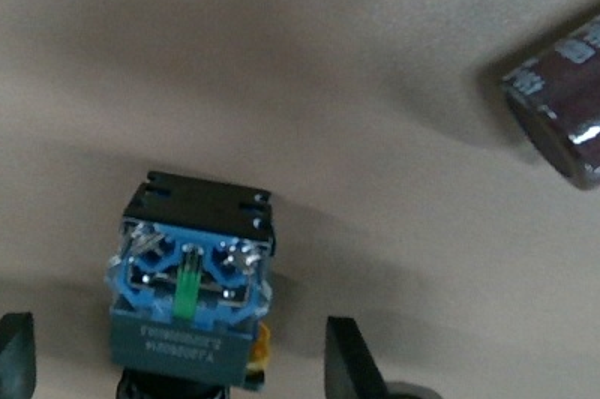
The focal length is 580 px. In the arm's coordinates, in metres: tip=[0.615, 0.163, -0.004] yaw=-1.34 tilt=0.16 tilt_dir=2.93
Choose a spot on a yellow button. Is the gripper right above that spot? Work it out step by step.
Yellow button: at (186, 321)
Where the gripper would land: (184, 336)
Offset right in the picture: about 0.005 m
Offset up in the picture: about 0.025 m
Picture right, in the arm's axes = (cos(yaw), sin(yaw)) = (cos(-1.34), sin(-1.34)) = (0.229, -0.973)
Picture up, in the arm's axes = (-sin(yaw), cos(yaw)) = (0.973, 0.229)
Move = offset right * picture right + offset up * picture up = 0.005 * (0.229, -0.973) + 0.025 * (0.973, 0.229) = (0.025, 0.001) m
Goal = tip + move = (0.615, 0.163) + (0.025, 0.001) = (0.640, 0.164) m
Length of the move = sqrt(0.025^2 + 0.001^2) = 0.025 m
Lined up (within 0.02 m)? 0.025 >= 0.02, so no
